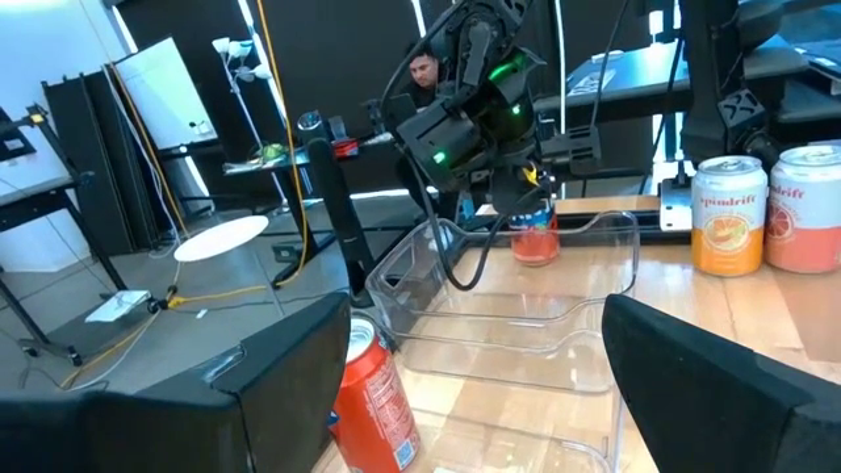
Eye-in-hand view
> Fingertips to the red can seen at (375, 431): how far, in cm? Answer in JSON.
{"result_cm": 24.2}
